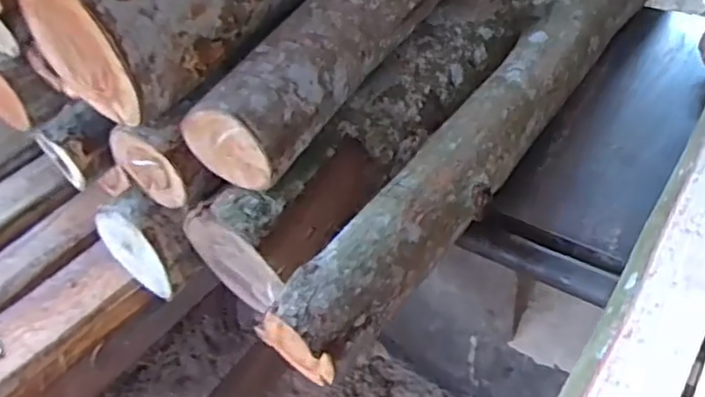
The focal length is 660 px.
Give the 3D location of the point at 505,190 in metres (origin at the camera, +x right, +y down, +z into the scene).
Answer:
(0.235, -0.014, 1.002)

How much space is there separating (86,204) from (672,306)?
0.940 metres

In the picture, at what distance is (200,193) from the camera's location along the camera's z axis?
3.040 ft

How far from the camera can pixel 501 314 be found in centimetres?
120.4

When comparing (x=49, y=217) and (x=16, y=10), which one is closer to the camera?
(x=16, y=10)

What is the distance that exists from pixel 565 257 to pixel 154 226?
59.4 centimetres

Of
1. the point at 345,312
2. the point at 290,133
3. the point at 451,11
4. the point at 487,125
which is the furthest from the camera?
the point at 451,11

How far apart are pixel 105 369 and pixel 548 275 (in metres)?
0.706

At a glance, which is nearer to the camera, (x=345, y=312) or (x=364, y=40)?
(x=345, y=312)

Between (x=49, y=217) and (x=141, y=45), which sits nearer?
(x=141, y=45)

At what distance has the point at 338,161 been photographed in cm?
92.1

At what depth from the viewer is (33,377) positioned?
1.013 metres

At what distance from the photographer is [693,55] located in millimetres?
1140

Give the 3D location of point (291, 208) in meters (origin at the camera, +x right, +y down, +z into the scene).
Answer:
(-0.079, 0.011, 0.868)

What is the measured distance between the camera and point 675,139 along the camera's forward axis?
1.041 m

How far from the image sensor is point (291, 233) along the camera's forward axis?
2.831ft

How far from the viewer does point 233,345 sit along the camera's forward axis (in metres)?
1.398

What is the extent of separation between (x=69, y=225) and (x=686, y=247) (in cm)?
97.5

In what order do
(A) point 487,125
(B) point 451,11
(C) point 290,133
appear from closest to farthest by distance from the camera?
1. (C) point 290,133
2. (A) point 487,125
3. (B) point 451,11

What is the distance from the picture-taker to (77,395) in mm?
1063

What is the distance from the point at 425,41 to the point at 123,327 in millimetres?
676

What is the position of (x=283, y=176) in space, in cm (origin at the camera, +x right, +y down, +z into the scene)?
(-8.9, -3.1, 86.3)

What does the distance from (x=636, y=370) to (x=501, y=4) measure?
2.350 feet
